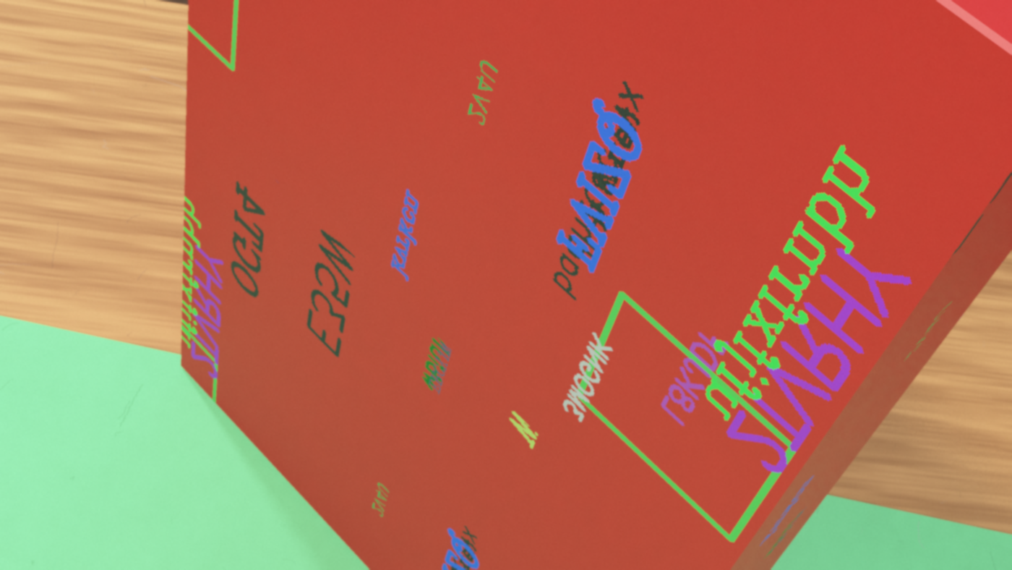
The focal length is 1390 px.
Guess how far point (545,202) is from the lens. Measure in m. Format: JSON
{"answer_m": 0.273}
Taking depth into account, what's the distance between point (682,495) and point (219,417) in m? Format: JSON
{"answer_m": 0.207}
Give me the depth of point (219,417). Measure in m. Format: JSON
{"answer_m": 0.450}
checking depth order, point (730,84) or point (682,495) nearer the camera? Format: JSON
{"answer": "point (730,84)"}
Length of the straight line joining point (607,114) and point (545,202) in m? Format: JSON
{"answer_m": 0.031}
